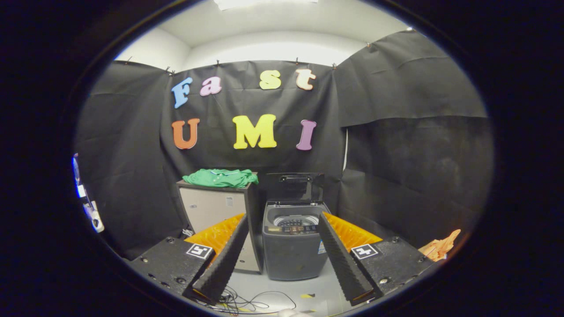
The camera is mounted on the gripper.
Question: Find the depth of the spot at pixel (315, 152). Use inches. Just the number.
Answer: 48.3

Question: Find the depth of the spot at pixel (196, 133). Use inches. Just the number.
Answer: 41.1

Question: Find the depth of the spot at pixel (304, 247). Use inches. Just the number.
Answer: 22.4

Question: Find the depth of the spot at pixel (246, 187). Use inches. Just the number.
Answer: 23.0

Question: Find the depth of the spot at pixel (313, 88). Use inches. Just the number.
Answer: 43.6

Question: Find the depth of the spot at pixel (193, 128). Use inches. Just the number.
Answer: 40.5

